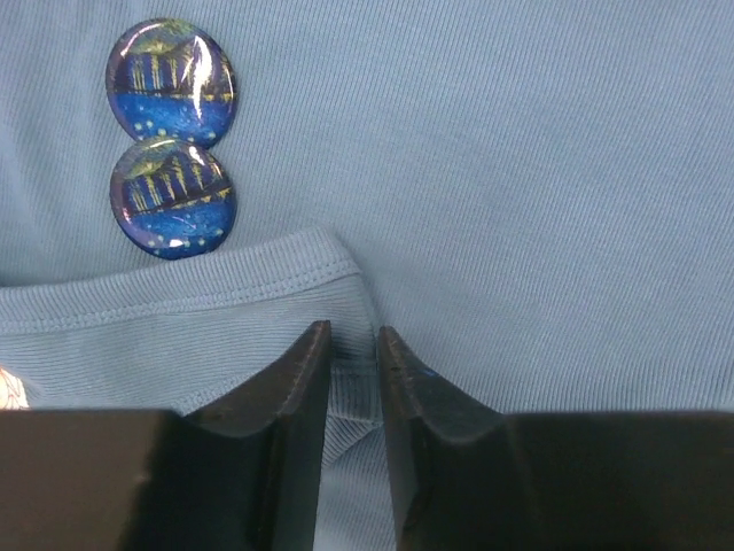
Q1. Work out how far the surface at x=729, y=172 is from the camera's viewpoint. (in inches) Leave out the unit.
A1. 6.1

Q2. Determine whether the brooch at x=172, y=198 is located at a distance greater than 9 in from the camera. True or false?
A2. False

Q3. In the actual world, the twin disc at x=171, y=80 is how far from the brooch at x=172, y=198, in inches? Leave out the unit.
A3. 1.5

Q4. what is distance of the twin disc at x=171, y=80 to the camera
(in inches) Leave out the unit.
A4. 6.0

